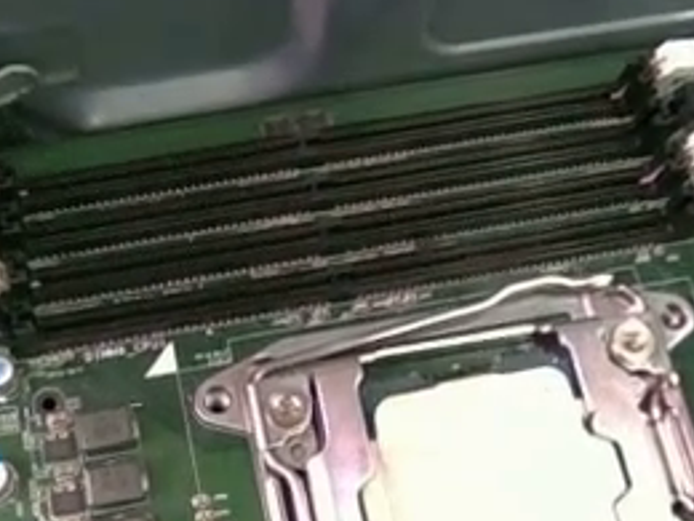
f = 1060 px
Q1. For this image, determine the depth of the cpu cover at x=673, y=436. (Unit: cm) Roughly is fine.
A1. 21 cm

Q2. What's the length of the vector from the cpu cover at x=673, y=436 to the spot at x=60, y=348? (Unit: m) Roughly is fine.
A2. 0.12 m

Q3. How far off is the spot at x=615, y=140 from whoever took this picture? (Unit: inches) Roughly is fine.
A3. 9 in

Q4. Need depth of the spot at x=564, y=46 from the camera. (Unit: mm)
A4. 240 mm

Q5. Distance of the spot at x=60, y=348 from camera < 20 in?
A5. yes

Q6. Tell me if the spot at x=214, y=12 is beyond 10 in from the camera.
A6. no

